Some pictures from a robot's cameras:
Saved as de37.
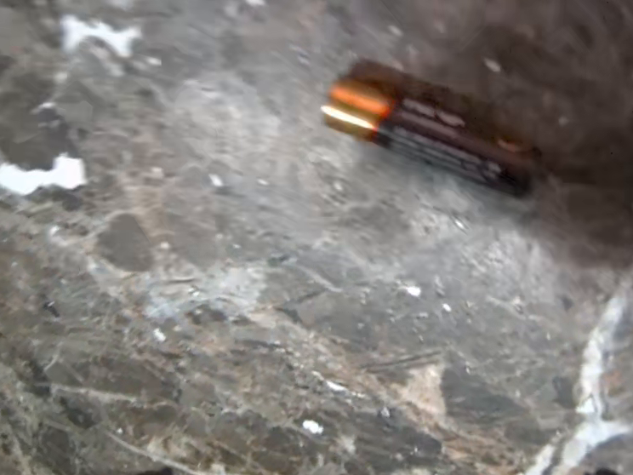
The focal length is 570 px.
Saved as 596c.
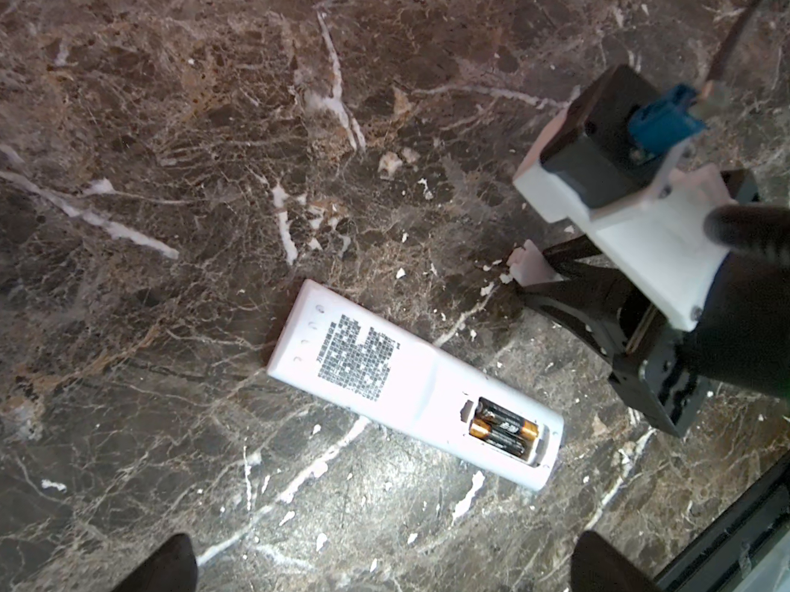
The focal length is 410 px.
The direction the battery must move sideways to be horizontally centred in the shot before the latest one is left.
